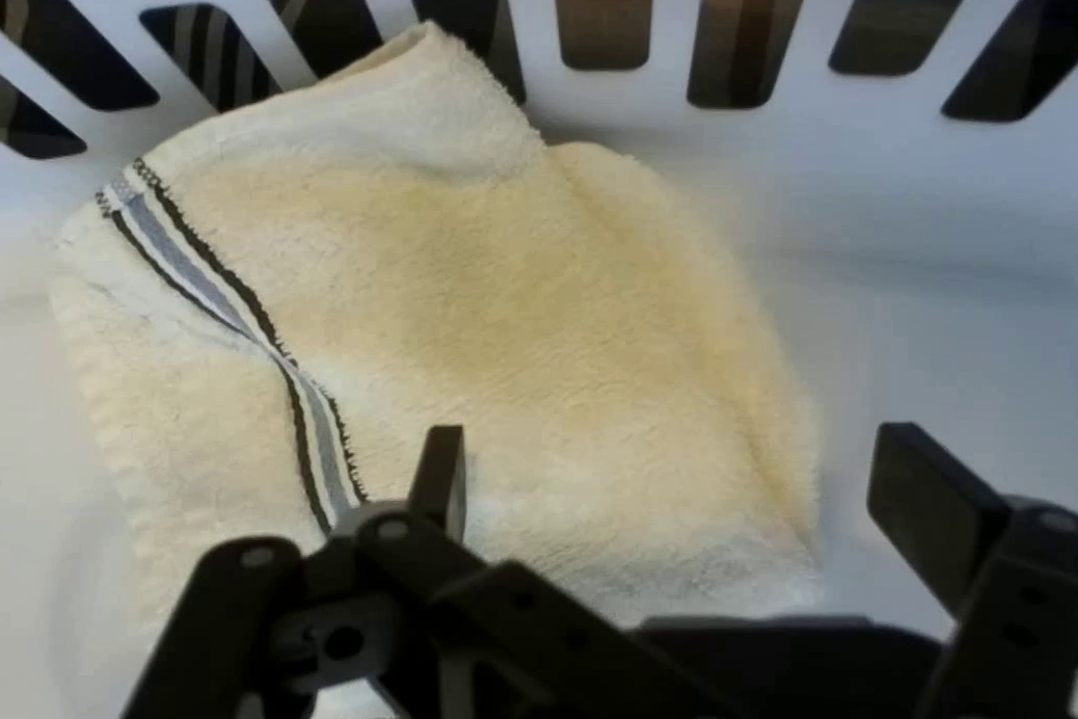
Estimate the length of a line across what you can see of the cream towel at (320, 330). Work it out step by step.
True span ≈ 20.3 cm
Edges: (63, 340), (769, 315)
Span in the image = √((769 − 63)² + (340 − 315)²) = 706 px
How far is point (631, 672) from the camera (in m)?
0.08
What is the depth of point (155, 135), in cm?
21.3
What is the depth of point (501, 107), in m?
0.19
